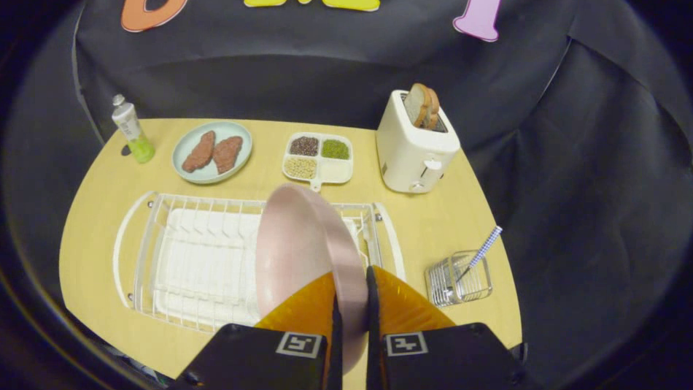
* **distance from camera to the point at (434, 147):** 16.1 in
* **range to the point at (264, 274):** 10.0 in
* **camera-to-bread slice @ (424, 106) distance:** 16.9 in
